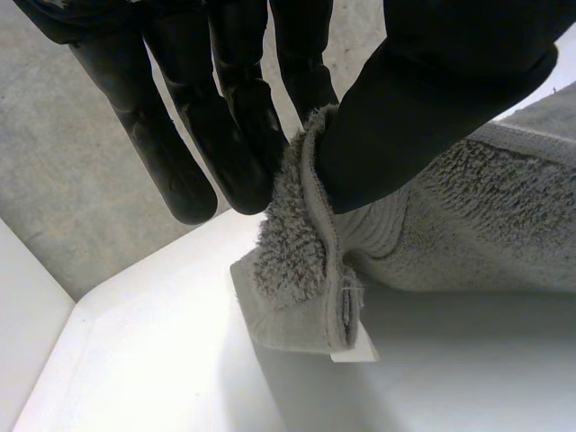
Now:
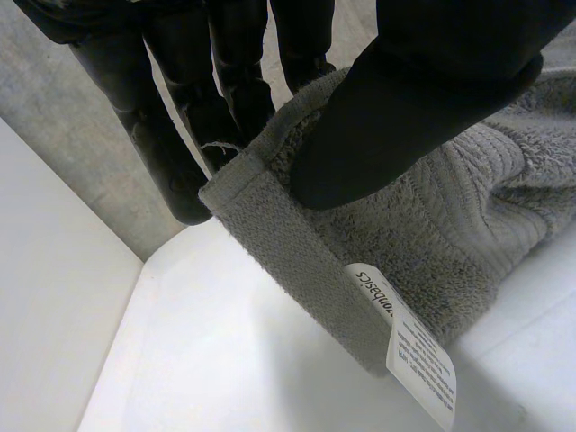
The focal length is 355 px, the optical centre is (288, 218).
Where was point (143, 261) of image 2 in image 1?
[75, 301]
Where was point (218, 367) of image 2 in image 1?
[140, 419]
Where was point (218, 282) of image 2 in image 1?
[149, 333]
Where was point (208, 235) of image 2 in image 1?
[145, 281]
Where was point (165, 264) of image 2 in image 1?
[98, 306]
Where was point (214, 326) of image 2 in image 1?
[141, 378]
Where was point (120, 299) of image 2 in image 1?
[46, 341]
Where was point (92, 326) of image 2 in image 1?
[13, 371]
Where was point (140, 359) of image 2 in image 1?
[63, 408]
